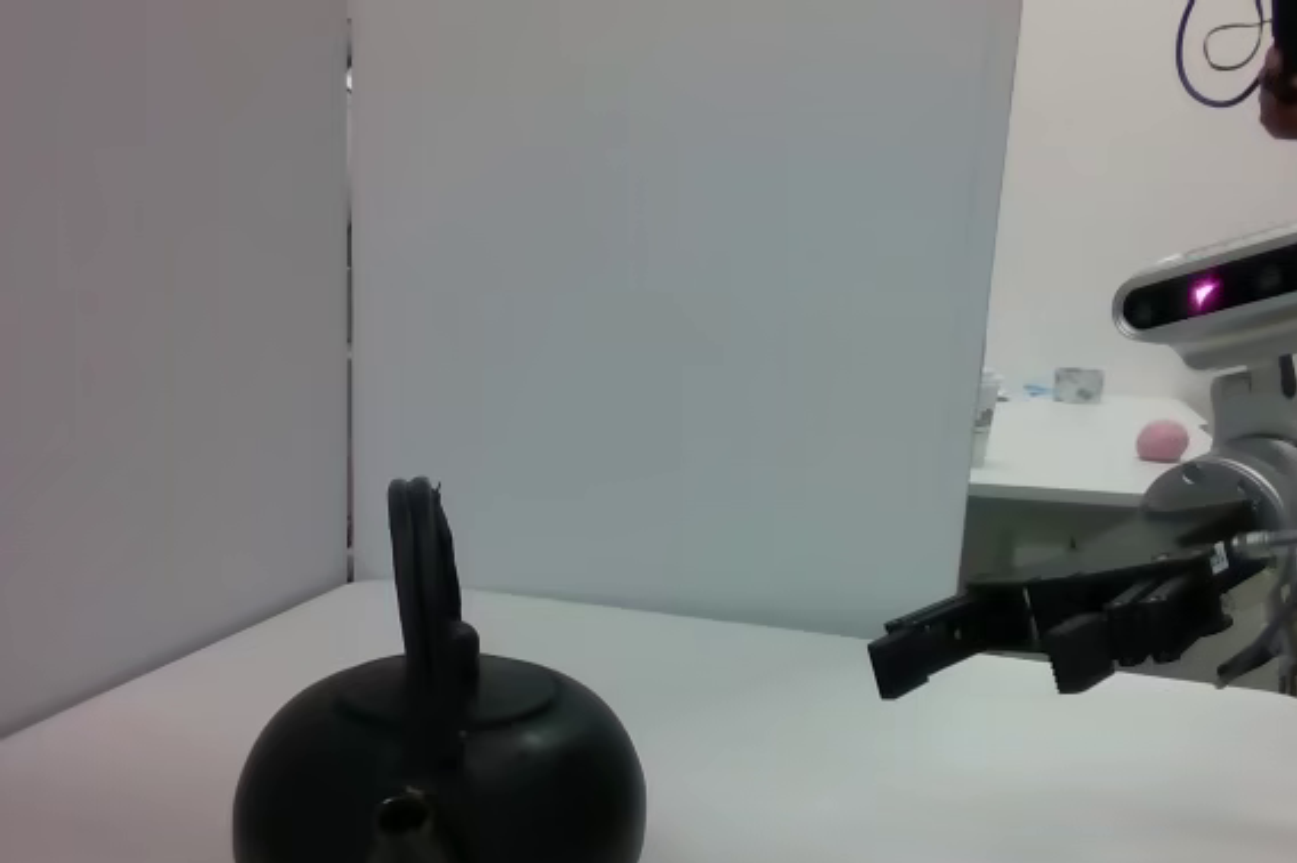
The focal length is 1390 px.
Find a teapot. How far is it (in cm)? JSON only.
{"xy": [437, 834], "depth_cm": 36.9}
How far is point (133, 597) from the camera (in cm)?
71.1
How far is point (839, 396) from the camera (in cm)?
84.3
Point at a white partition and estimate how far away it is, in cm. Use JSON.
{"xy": [688, 300], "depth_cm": 84.9}
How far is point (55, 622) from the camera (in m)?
0.657
